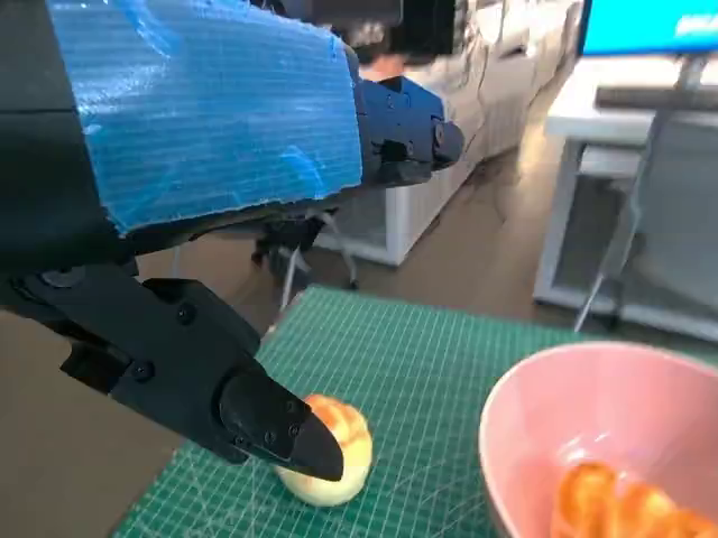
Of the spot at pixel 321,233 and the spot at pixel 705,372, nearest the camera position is the spot at pixel 705,372.
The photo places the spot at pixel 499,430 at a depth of 28.0 centimetres.
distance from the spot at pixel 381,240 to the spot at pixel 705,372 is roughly 156.9 centimetres
